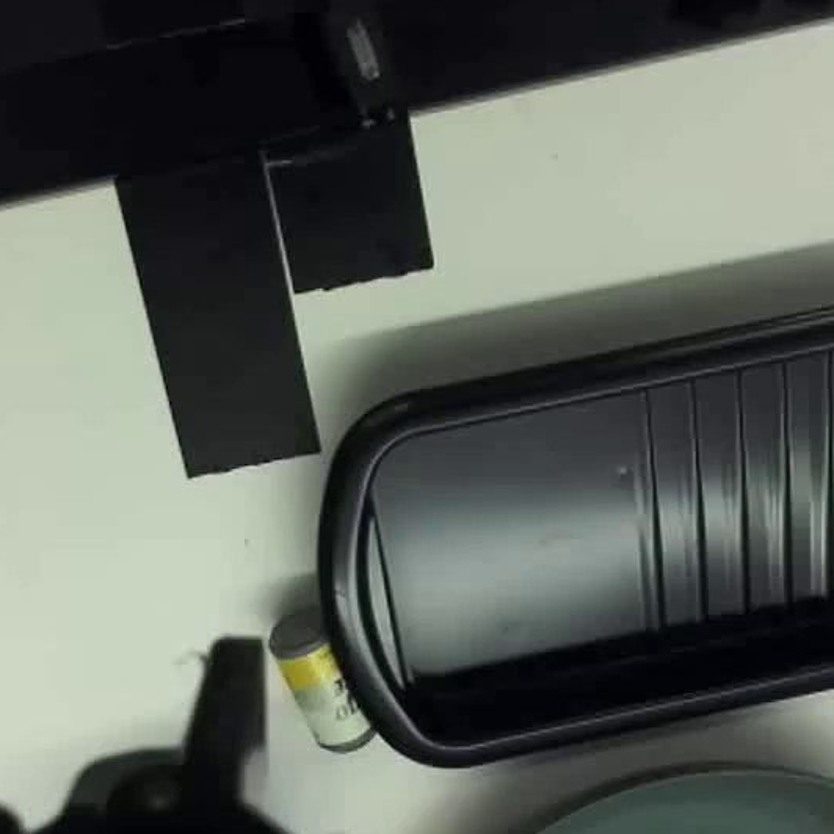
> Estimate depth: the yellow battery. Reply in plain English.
That's 42.5cm.
